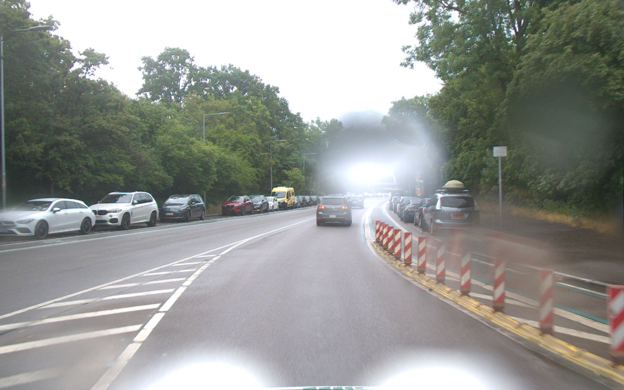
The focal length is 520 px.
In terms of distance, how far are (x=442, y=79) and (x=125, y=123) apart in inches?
795

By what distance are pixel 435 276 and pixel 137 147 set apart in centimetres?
3077

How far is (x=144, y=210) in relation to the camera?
26289mm

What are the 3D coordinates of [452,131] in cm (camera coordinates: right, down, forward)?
(1263, -542, 4903)

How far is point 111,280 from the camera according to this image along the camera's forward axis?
9328 millimetres

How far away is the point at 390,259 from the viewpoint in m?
12.1

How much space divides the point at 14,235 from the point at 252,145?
4023 centimetres

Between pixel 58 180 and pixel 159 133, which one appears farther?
pixel 159 133

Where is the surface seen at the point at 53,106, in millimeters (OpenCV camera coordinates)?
(-14823, -4571, 29511)

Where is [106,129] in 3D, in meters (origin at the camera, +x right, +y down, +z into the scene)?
(-11.79, -3.30, 29.37)

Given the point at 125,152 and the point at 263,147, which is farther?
the point at 263,147

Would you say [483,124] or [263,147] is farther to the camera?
[263,147]

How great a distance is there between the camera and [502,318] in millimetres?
6399

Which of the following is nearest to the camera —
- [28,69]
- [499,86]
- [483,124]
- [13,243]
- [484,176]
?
[13,243]

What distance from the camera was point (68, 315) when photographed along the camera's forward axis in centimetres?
662

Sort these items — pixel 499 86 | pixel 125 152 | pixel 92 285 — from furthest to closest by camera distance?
pixel 499 86 → pixel 125 152 → pixel 92 285

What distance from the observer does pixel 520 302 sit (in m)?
6.69

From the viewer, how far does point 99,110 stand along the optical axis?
109 feet

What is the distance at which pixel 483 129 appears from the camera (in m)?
42.8

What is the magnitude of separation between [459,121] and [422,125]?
2153 centimetres

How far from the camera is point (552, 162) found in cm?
1948

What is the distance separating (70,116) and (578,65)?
25.5 metres

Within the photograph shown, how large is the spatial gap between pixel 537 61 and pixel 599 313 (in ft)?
35.1
